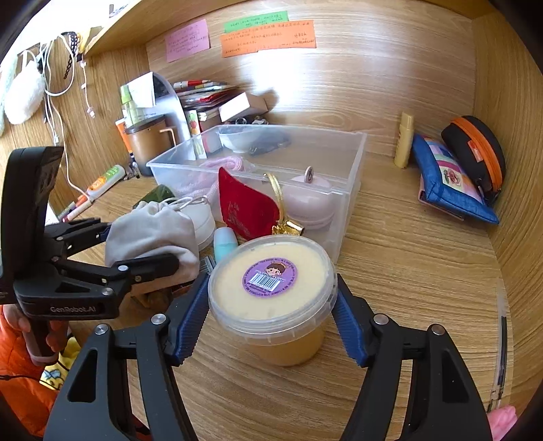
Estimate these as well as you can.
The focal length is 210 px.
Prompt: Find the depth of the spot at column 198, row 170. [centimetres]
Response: about 20.0 centimeters

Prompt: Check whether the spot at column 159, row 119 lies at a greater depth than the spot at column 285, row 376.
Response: yes

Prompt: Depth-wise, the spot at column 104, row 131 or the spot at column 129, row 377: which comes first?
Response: the spot at column 129, row 377

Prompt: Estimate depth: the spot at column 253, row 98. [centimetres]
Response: about 35.8 centimeters

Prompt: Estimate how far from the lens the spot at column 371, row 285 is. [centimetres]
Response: about 16.4 centimeters

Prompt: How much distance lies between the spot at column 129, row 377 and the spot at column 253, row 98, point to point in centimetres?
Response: about 45.8 centimeters

